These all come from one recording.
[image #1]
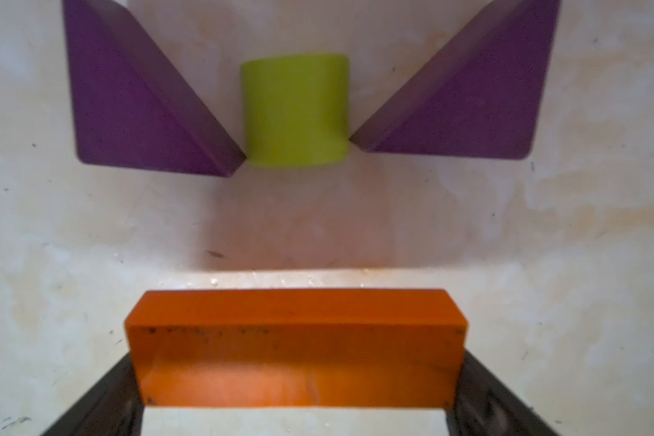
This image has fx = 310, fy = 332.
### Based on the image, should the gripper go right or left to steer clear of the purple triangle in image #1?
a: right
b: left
a: right

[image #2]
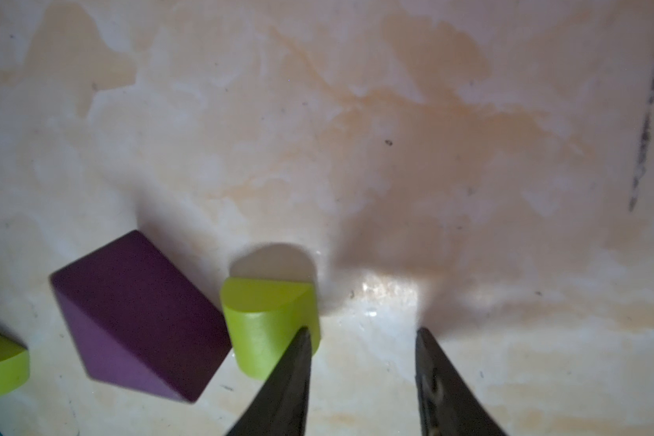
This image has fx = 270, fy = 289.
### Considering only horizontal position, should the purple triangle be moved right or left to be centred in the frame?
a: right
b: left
a: right

